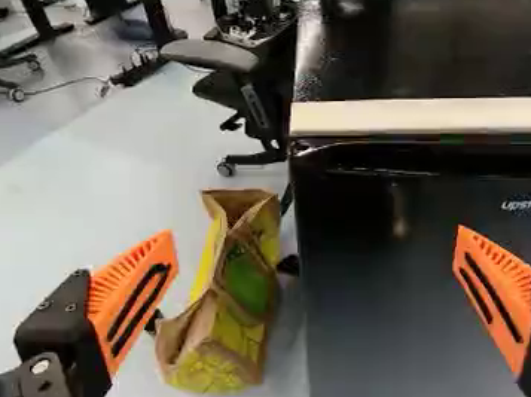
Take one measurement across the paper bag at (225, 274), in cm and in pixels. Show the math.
Real size ≈ 48.2 cm
Opposite edges: (199, 391), (245, 189)
Size in the image = √((245 − 199)² + (391 − 189)²) = 207 px
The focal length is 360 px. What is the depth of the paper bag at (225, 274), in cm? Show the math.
Distance from the camera = focal length × real size / size in the image = 360 × 48.2 / 207 = 83.8 cm
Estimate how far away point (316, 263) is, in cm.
39.9
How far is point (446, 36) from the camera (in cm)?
47.3
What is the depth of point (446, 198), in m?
0.326
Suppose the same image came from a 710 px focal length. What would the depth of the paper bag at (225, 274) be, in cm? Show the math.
Distance from the camera = focal length × real size / size in the image = 710 × 48.2 / 207 = 165.3 cm
